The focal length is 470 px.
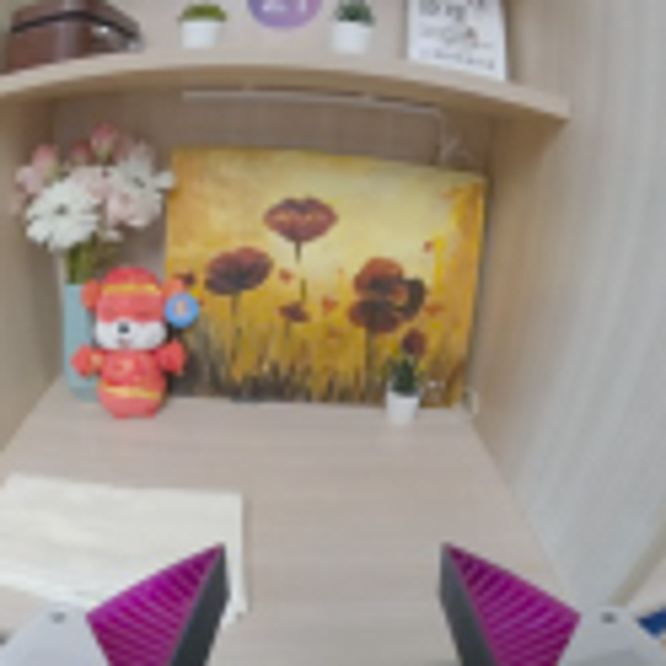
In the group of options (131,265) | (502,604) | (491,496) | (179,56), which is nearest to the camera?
(502,604)

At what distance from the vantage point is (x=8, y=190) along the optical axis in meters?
0.533

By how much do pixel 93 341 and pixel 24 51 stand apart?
444 mm

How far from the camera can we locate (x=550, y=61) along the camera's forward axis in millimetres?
483

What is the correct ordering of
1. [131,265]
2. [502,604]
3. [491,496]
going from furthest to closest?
[131,265] → [491,496] → [502,604]

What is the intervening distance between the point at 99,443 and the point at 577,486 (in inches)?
24.75

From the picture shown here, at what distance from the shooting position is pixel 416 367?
28.64 inches

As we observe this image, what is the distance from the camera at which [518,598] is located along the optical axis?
10.6cm

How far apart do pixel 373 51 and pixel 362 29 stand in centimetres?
16.9

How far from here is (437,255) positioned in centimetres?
71.7

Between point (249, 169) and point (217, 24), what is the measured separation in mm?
238

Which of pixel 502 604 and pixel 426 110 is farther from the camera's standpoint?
pixel 426 110

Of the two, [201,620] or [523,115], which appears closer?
[201,620]

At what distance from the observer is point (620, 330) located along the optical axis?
0.400m

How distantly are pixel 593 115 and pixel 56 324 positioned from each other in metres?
0.879

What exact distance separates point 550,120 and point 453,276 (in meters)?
0.298

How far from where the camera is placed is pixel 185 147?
0.649m

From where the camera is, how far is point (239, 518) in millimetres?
495

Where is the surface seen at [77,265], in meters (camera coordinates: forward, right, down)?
(0.616, -0.374, -0.105)

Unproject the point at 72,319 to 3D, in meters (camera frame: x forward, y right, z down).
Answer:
(0.636, -0.394, -0.027)

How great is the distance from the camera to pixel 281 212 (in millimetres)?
685

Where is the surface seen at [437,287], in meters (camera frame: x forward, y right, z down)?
(0.732, 0.166, -0.074)
